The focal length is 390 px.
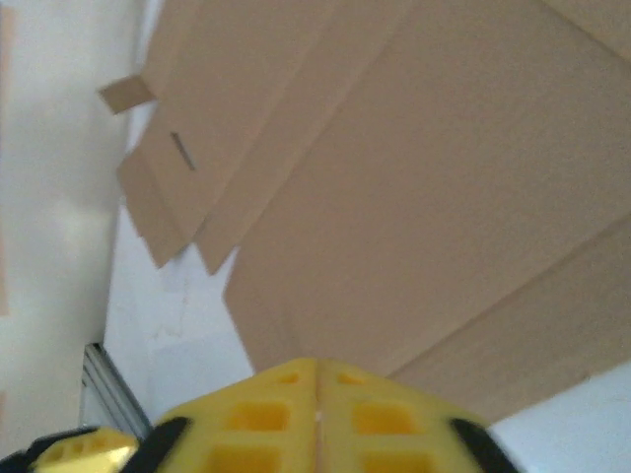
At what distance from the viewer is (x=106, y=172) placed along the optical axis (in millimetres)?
582

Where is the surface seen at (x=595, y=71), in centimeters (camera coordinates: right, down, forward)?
(12.4, -7.3, 16.9)

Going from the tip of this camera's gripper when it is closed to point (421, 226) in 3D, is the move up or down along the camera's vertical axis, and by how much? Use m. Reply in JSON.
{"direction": "up", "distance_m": 0.040}

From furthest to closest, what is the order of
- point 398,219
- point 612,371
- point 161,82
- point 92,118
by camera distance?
point 92,118, point 161,82, point 398,219, point 612,371

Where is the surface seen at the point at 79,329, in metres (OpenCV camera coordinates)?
(-0.391, 0.155, 0.641)

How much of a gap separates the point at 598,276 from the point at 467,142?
0.089 meters

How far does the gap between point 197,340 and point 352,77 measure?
0.301 m

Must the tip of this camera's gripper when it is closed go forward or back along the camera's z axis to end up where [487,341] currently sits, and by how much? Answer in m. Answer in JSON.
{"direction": "forward", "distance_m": 0.111}

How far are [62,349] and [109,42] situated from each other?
18.99 inches

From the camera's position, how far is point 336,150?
0.270 meters

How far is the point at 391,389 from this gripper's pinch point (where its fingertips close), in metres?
0.025

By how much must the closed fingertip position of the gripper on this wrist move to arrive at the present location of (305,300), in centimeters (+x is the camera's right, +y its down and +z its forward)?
(-0.8, 1.5, 20.2)

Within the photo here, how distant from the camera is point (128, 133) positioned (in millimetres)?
510

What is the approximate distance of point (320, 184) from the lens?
28.1 cm

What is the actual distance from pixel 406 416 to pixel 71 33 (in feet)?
1.998

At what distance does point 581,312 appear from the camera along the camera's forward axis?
0.576 feet

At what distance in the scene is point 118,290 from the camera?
0.553m

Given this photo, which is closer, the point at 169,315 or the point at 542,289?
the point at 542,289

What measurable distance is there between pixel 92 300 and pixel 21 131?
0.281 m

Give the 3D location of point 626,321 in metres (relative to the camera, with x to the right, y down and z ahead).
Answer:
(0.134, 0.037, 0.165)

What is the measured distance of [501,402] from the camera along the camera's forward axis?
0.659 ft

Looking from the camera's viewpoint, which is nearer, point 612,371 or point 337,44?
point 612,371

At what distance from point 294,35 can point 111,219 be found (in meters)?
0.458

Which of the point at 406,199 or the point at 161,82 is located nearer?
the point at 406,199

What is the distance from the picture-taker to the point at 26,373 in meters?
0.603

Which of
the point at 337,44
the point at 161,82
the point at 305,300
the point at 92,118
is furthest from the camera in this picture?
the point at 92,118

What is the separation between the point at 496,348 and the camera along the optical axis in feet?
0.662
